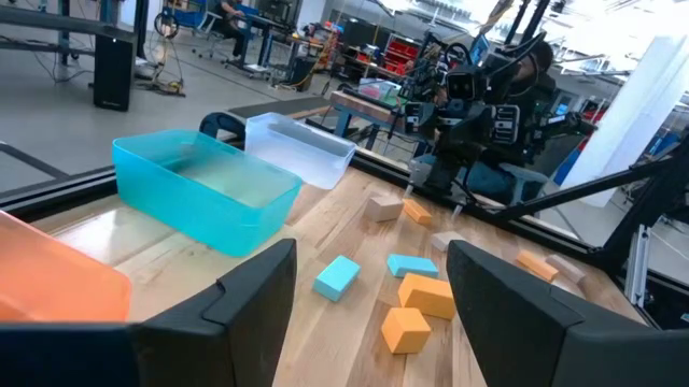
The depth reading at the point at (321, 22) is 4.42 m.
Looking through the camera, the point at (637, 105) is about 3.41 m away.
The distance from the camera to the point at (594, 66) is 3.75 m.
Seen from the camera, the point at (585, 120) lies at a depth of 1.44 m.
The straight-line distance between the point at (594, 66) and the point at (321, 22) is 3.20 m.
